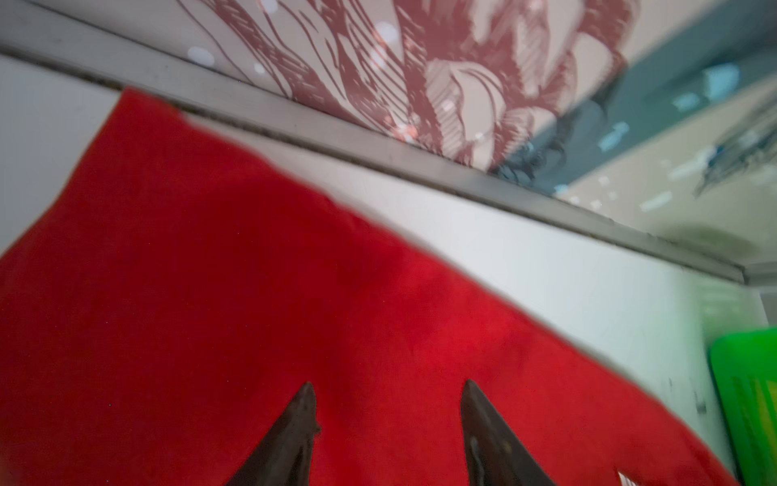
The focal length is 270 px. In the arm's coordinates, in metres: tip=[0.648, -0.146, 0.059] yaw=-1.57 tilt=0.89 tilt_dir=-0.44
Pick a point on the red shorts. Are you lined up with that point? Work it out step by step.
Red shorts: pixel (252, 295)
Where the gripper would land if lowered vertically: (350, 380)
Offset right in the image ≈ -0.043 m
Offset up in the image ≈ 0.033 m
Image right, in the arm's axes = (cos(yaw), sin(yaw)) = (cos(-1.57), sin(-1.57)) = (0.001, -1.000)
Image up, in the arm's axes = (-sin(yaw), cos(yaw)) = (1.000, 0.001)
Move = offset right × image right + offset up × image up = -0.043 × (0.001, -1.000) + 0.033 × (1.000, 0.001) = (0.033, 0.043) m
Goal = tip + move = (0.648, -0.146) + (0.033, 0.043) = (0.681, -0.103) m
Length of the move = √(0.033² + 0.043²) = 0.054 m
Lined up (within 0.02 m)? 0.054 ≥ 0.02, so no
